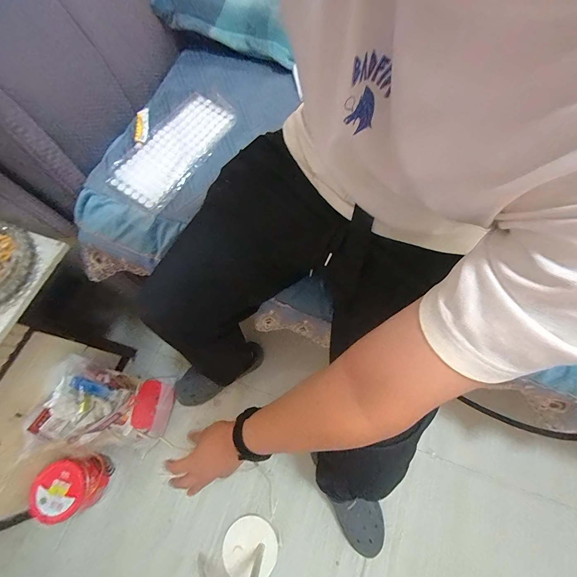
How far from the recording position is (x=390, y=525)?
753 millimetres

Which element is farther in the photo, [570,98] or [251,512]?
[251,512]

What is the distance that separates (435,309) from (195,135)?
610mm

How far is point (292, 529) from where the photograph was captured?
766mm

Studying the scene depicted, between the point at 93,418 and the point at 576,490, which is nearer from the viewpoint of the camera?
the point at 93,418

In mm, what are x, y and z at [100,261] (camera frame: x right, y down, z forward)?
(-405, -58, 633)

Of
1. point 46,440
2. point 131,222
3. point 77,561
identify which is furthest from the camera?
point 77,561

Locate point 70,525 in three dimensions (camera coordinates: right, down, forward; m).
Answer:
(-0.576, 0.626, 0.778)

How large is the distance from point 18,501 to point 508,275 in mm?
1035

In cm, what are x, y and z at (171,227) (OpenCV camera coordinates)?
(-22.9, -12.0, 57.3)

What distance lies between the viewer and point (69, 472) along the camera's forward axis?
2.405 feet

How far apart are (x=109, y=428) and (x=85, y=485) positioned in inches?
6.83

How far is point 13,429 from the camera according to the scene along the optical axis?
63.4 cm

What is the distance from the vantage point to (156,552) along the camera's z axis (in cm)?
76.3

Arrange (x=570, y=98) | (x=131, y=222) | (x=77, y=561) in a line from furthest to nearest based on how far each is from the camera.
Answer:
(x=77, y=561), (x=131, y=222), (x=570, y=98)

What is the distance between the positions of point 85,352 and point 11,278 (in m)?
0.303

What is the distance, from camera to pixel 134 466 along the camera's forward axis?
817 millimetres

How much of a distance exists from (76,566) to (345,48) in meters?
1.187

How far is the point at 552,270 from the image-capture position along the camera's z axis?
160mm

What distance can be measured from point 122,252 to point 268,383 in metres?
0.547

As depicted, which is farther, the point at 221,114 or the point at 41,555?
the point at 41,555

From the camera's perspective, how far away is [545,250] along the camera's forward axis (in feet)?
0.534

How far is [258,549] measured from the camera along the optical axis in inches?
28.65
